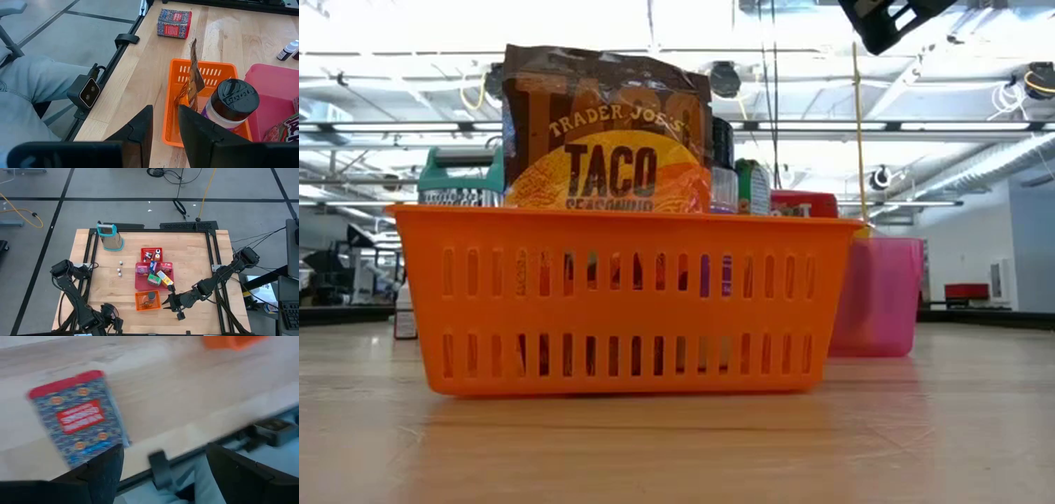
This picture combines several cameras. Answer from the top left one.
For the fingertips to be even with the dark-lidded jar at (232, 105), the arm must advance 37 mm.
